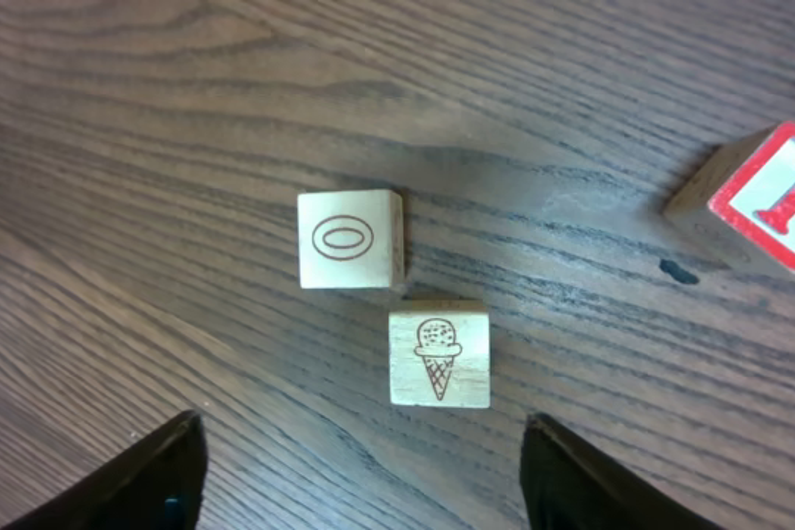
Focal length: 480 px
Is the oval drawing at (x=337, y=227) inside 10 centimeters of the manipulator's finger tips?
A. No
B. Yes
B

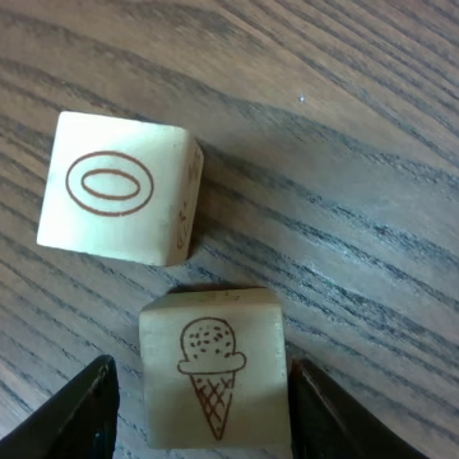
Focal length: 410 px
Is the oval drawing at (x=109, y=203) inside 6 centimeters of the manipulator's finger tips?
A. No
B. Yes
B

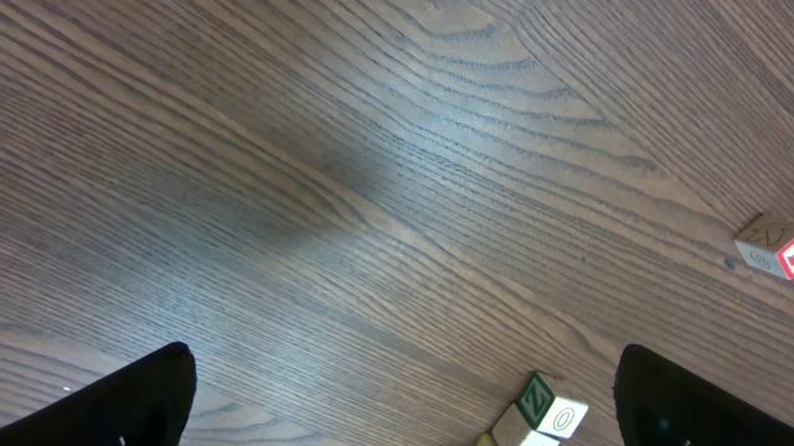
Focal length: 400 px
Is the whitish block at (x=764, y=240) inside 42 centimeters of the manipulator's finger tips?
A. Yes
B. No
A

